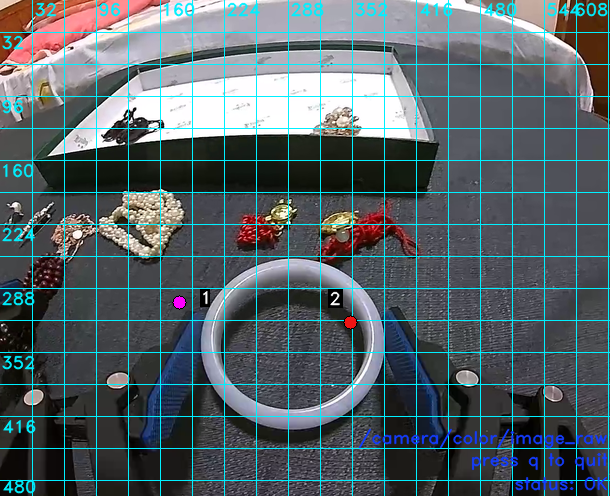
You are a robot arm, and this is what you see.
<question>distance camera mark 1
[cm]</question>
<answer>14.8cm</answer>
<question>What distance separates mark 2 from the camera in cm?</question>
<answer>13.8cm</answer>
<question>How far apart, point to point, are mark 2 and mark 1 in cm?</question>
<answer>8.3cm</answer>
